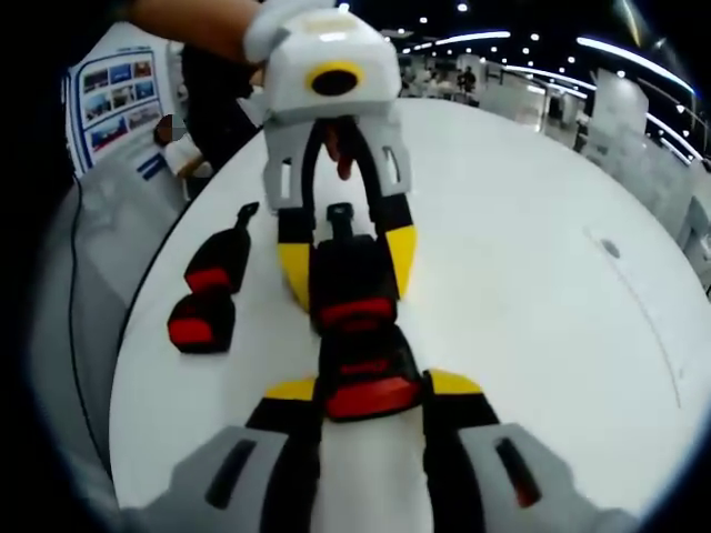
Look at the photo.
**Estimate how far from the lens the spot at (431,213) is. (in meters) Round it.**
0.24 meters

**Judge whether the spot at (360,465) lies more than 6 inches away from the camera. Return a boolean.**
False

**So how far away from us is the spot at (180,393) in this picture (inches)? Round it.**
5 inches

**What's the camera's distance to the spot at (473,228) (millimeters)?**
220 millimeters

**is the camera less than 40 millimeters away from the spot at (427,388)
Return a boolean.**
False

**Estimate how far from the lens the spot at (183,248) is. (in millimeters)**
237 millimeters

